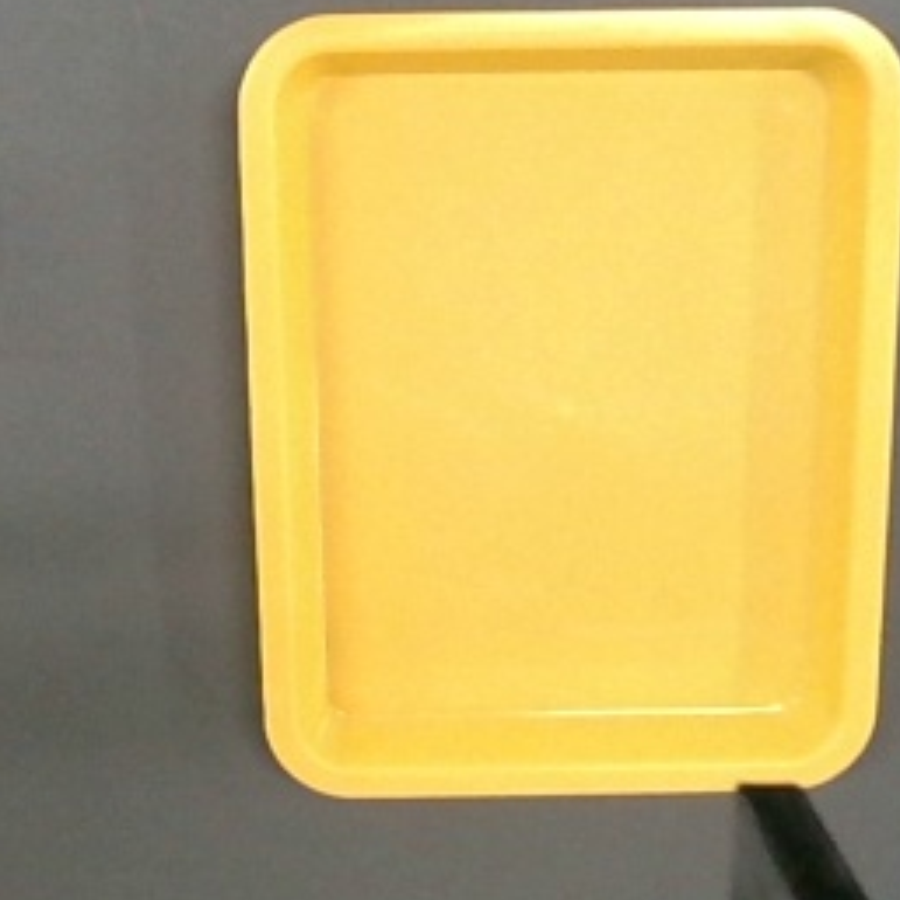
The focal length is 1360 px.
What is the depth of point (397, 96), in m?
0.564
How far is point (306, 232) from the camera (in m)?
0.571
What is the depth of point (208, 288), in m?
0.584
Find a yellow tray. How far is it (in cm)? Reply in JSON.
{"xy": [579, 253], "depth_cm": 57.7}
